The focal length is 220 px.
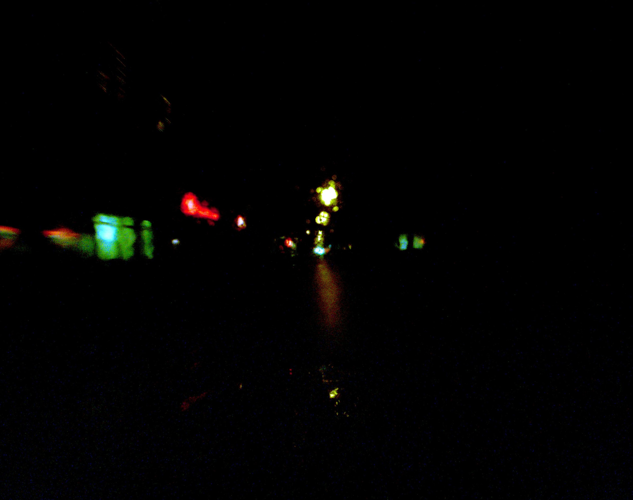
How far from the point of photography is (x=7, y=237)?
267 inches

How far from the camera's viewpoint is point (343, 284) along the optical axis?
9980mm

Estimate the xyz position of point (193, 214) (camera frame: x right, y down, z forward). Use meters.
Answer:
(-7.10, -2.15, 12.67)

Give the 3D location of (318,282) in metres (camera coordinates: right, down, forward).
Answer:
(0.04, 1.46, 10.87)

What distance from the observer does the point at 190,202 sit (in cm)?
1230

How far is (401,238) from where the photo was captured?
2492 cm

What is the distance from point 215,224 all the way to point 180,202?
387 cm

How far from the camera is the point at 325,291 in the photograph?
8.55 metres

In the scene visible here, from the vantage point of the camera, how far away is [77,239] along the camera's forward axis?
28.7 feet

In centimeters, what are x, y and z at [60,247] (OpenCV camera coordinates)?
(-923, -19, 797)

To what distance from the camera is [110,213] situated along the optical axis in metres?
9.50

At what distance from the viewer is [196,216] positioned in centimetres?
1312

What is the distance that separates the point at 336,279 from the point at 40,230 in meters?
10.2

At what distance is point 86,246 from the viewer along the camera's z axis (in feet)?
29.0
